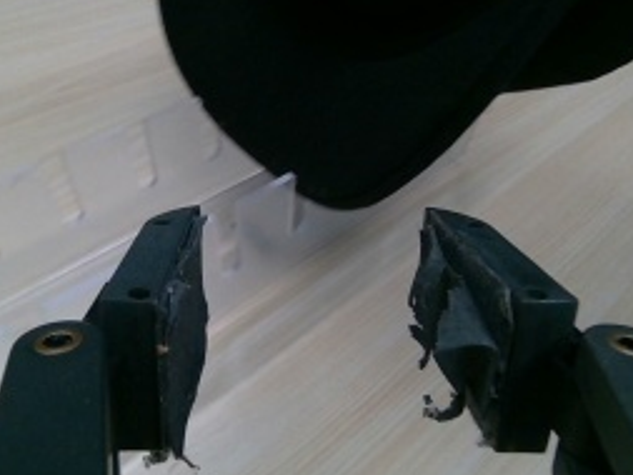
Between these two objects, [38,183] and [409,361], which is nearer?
[38,183]

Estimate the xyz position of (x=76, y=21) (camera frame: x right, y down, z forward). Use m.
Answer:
(-0.190, -0.171, 0.407)

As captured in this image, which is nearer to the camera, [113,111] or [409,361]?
[409,361]

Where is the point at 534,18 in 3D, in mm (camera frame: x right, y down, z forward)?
(57, -58, 147)

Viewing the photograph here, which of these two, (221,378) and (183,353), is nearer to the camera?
(183,353)

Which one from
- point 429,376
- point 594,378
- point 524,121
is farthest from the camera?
point 524,121

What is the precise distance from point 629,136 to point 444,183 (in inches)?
6.22

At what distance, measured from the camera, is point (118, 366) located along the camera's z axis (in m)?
0.074

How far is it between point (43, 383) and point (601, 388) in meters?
0.064

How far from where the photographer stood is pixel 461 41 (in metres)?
0.163

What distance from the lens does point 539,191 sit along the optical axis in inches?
13.34

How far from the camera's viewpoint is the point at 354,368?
24.0 centimetres

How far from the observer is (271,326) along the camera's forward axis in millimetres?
248

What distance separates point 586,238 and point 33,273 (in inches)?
11.34

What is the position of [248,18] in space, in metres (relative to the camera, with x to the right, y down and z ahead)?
(-0.027, -0.085, 0.208)

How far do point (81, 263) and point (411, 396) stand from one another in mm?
161

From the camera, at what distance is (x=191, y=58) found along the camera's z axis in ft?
0.758

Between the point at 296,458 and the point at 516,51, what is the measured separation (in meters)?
0.161

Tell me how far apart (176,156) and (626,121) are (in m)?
0.329

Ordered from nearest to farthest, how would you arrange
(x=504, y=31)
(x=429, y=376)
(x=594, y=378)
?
(x=594, y=378) → (x=504, y=31) → (x=429, y=376)

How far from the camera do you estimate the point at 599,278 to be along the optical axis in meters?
0.296

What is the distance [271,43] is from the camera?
0.206 m

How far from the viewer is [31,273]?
0.761 feet
